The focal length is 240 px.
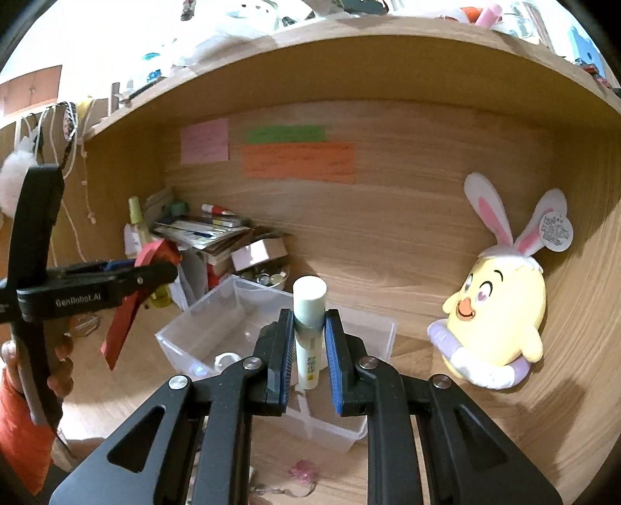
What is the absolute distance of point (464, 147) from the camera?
253 mm

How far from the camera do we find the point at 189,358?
0.732 feet

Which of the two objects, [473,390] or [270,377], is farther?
[473,390]

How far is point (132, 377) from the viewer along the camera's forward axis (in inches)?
10.02

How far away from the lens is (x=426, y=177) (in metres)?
0.30

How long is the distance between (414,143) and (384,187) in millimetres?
81

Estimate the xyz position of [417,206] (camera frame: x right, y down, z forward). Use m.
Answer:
(0.164, -0.077, 0.322)

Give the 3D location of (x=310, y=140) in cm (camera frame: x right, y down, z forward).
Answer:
(0.7, -18.4, 34.4)

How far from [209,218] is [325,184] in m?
0.23

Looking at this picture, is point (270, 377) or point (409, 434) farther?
point (270, 377)

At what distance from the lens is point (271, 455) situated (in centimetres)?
18.8

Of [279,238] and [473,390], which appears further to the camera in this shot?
[279,238]

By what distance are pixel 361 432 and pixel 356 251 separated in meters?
0.29

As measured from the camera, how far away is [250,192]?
0.43m

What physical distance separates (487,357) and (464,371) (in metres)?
0.03

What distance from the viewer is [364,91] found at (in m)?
0.23

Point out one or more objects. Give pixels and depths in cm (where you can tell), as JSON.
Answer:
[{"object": "pink trinket", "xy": [303, 470]}, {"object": "pale green tube", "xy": [309, 326], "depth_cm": 11.5}, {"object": "clear bin", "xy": [217, 330]}]

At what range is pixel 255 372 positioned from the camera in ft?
0.23
